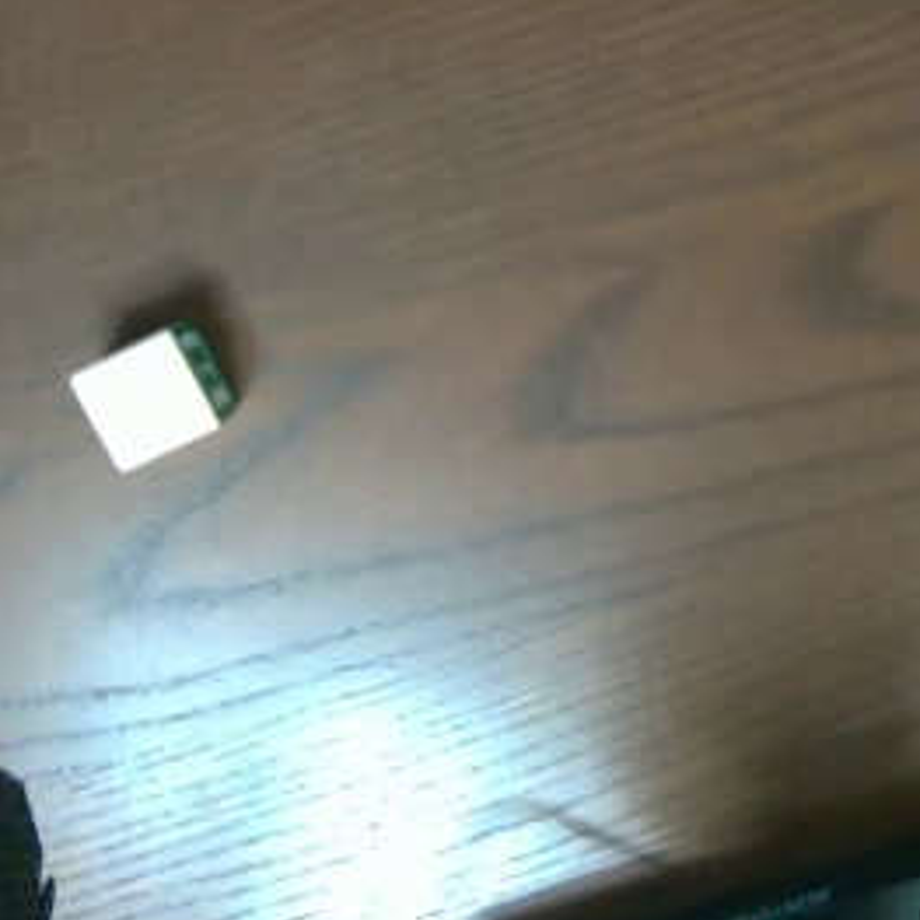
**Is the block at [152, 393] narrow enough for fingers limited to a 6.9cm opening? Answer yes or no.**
yes

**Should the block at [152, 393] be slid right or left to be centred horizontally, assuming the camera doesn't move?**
right

